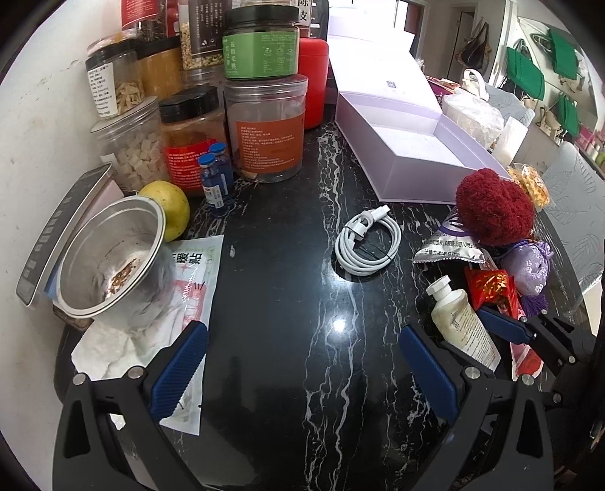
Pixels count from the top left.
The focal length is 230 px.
How far does the spot at pixel (450, 157) lie from the point of view of this shot? Tell me briefly. 32.7cm.
The spot at pixel (235, 97) further away than the spot at pixel (148, 315)? yes
Please tell me the depth of the spot at pixel (304, 370) as seen from the camera. Tell me briefly. Approximately 13.8cm.
